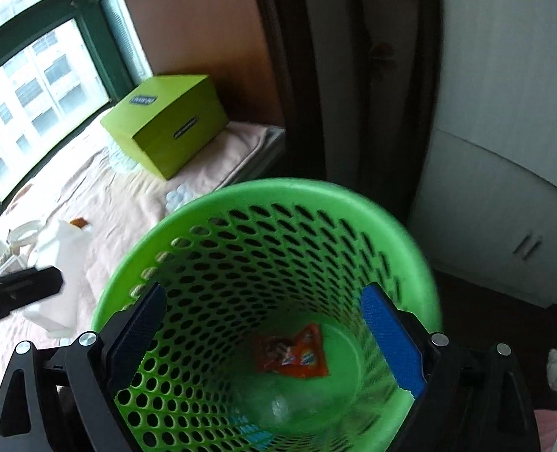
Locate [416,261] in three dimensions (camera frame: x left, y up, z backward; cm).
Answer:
(-8.5, -2.3, -14.2)

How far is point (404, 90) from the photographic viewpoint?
491 mm

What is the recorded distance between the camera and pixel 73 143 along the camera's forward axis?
0.585 m

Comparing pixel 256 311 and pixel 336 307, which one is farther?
pixel 256 311

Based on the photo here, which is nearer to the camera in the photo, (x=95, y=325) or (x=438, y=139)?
(x=95, y=325)

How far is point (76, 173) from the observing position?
439mm

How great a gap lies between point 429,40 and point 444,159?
260 mm

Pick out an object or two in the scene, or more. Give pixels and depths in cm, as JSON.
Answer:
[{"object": "orange printed wrapper", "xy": [291, 352], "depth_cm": 33.5}]

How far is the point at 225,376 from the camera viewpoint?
1.031ft

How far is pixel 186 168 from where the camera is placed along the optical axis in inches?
13.52

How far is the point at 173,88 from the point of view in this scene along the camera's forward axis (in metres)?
0.319

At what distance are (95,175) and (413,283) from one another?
0.531 m

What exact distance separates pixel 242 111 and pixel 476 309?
889 millimetres

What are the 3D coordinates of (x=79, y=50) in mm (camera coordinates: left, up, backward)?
(667, 592, -526)

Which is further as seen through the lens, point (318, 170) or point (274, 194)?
point (318, 170)

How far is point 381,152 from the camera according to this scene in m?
0.668

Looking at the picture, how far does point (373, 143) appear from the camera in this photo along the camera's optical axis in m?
0.660

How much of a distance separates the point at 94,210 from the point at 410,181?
2.513 ft
